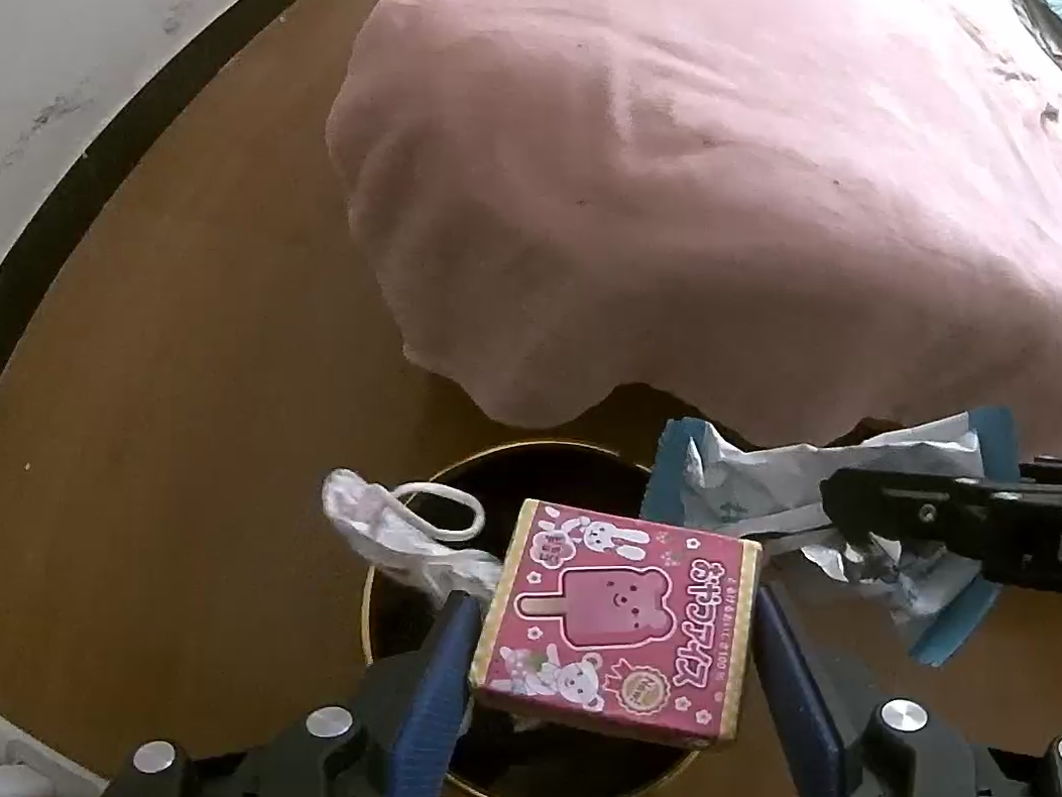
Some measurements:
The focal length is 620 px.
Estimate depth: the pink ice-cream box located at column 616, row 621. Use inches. It's about 4.5 in away.
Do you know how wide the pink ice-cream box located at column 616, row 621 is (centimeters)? Maybe 4.9 cm.
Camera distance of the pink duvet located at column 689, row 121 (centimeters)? Somewhere near 31.9 cm.
